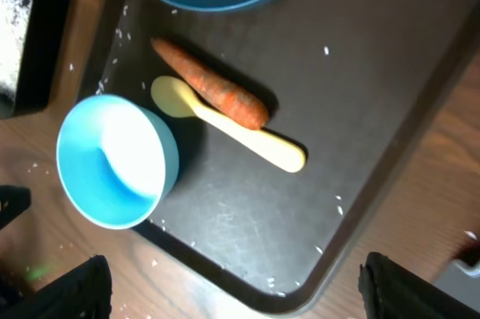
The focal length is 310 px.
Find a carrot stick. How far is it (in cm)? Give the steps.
Position in the image: (231, 100)
Endpoints: (199, 94), (214, 72)
Apparent span = √((214 - 199)² + (94 - 72)²) = 27 px
Real span ≈ 2.1 cm
Distance = focal length · real span / apparent span = 310 · 2.1 / 27 = 24.1 cm
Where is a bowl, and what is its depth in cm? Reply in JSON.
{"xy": [117, 150], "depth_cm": 32.0}
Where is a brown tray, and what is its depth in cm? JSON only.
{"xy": [249, 223], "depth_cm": 28.5}
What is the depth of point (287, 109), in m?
0.258
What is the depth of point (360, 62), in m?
0.234
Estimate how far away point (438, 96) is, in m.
0.220
